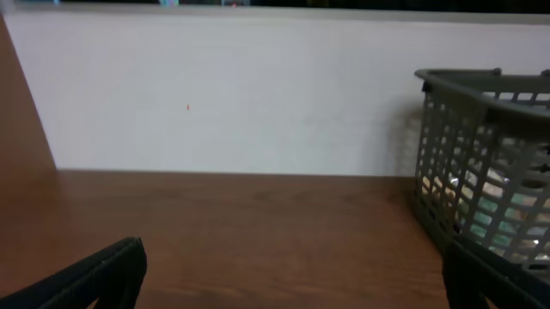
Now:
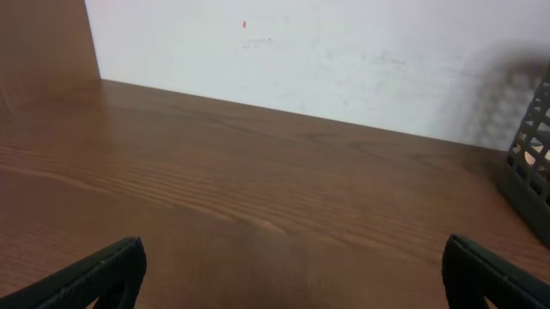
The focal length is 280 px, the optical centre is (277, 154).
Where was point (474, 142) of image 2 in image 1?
[395, 173]
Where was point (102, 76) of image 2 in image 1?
[58, 167]
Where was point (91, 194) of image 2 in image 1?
hidden
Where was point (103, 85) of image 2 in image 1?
[60, 175]
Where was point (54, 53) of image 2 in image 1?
[8, 157]
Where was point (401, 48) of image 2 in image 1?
[322, 111]
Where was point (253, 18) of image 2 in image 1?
[195, 101]
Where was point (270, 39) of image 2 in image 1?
[212, 116]
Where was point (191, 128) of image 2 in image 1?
[152, 207]
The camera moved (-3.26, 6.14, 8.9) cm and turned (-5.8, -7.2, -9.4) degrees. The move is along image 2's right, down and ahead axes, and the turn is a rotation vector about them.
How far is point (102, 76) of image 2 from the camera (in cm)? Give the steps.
Same point in image 1: (58, 167)
Lens distortion: small
Without the rotation = (58, 167) rotated by (5.8, 7.2, 9.4) degrees = (112, 108)
Disparity in y = 108 − 76 = 32 px
Pixels from centre = 108 − 154 = -46 px
Depth = (focal length × move down − pixels from centre × move ahead) ÷ disparity = (280 × 6.14 − (-46) × 8.9) ÷ 32 = (1719.2 − (-409.4)) ÷ 32 = 2128.6 ÷ 32 = 66.5 cm
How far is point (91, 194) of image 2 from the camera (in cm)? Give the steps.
Same point in image 1: hidden, so can't triangulate
Depth by eye ≈ 34.0 cm
